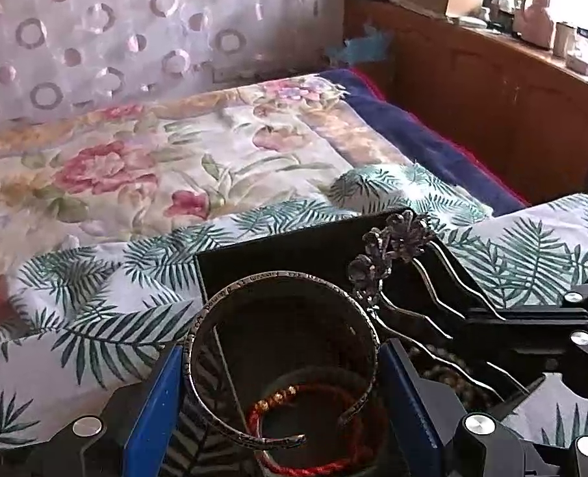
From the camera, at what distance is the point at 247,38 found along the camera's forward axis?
182.4cm

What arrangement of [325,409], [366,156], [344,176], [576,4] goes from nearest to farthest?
[325,409] → [344,176] → [366,156] → [576,4]

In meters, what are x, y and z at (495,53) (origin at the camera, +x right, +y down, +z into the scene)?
(0.757, -0.696, 1.247)

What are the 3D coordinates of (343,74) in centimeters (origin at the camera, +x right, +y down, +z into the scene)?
(18.2, -60.2, 137.2)

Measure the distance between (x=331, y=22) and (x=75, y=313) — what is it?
2.000 m

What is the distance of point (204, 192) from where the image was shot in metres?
0.813

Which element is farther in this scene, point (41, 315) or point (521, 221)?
point (41, 315)

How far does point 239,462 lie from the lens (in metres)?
0.170

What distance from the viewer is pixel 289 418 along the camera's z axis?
0.591 feet

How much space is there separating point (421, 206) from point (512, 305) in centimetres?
49.4

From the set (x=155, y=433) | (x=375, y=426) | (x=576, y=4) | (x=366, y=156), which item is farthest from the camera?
(x=576, y=4)

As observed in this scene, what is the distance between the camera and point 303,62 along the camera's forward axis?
2026 millimetres

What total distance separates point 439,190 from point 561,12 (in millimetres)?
1179

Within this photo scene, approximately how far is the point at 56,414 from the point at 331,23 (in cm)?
220.7

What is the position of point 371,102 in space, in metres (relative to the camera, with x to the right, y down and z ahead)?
(0.247, -0.428, 1.197)

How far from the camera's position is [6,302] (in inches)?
20.06

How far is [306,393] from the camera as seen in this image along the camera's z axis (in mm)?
190

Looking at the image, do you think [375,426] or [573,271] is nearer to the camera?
[375,426]

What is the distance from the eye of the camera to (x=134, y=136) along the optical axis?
103.3cm

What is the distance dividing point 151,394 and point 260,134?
1000mm

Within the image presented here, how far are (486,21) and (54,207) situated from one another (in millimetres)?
1747

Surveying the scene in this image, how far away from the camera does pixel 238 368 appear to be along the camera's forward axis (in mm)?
179

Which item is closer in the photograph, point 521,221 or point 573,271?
point 573,271
